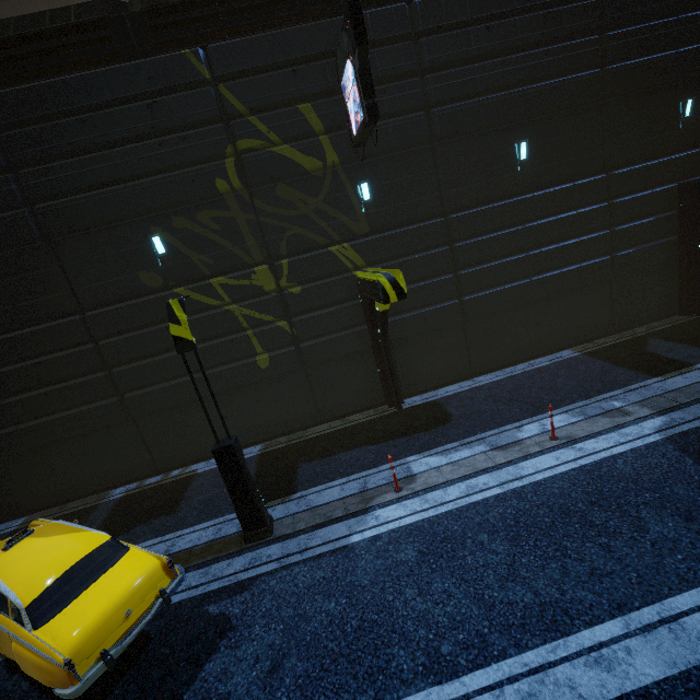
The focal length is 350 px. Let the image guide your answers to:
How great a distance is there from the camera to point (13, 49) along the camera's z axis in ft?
31.1

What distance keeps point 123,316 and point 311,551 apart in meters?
8.93

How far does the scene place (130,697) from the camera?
5.51 m

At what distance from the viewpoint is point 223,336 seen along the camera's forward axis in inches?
461

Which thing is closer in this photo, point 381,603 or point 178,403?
point 381,603

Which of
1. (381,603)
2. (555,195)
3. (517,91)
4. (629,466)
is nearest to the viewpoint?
(381,603)

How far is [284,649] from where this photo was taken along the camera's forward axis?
5.61m

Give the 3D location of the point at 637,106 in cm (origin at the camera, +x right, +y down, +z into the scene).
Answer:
(976, -827, 1190)

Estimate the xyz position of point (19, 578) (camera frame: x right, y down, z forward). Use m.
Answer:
(-5.32, 3.67, 5.63)

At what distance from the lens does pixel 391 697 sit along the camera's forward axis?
466 centimetres

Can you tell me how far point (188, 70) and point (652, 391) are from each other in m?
15.5

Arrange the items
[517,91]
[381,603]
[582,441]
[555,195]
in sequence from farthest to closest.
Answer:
[555,195] > [517,91] > [582,441] > [381,603]

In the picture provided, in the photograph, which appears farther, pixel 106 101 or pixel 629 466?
pixel 106 101

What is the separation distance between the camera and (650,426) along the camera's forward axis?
8305mm

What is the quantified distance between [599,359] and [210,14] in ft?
52.9

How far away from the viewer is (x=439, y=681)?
469 cm

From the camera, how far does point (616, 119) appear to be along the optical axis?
1190 centimetres

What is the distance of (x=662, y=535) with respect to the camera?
5.78 meters

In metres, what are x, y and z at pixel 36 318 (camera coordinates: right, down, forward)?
(-9.64, -0.96, 10.77)

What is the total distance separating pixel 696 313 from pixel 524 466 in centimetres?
1132

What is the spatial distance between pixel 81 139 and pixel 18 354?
6.66 metres

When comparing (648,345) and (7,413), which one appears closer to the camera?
(7,413)

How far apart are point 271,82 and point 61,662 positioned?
13.1 meters
